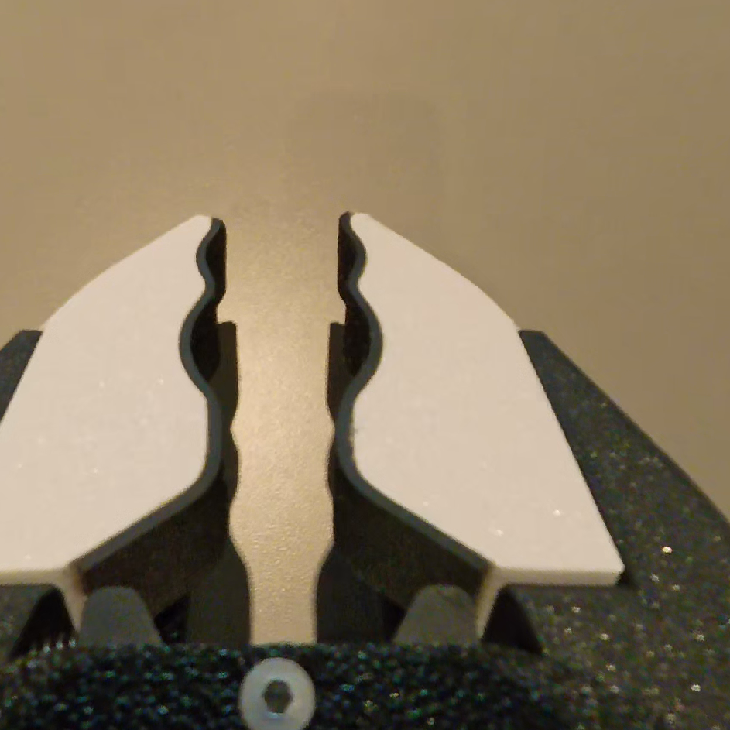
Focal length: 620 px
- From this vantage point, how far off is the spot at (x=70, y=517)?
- 0.067m
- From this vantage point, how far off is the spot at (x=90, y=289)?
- 0.097m
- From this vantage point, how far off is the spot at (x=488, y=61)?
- 0.218m
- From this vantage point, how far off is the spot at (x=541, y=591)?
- 0.069m
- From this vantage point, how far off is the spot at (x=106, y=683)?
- 0.053m
